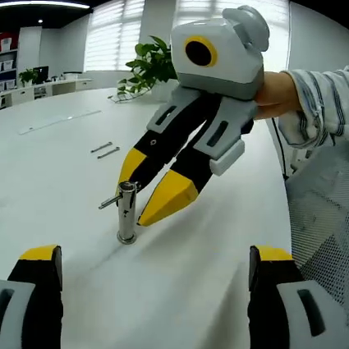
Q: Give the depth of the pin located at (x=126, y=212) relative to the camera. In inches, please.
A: 5.1 inches
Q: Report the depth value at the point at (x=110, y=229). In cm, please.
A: 15.8 centimeters
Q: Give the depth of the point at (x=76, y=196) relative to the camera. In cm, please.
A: 18.3 centimeters
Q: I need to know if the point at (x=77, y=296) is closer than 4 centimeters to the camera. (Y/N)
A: N
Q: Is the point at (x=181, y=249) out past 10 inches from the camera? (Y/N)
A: N
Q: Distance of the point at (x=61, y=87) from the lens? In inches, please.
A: 104.5 inches
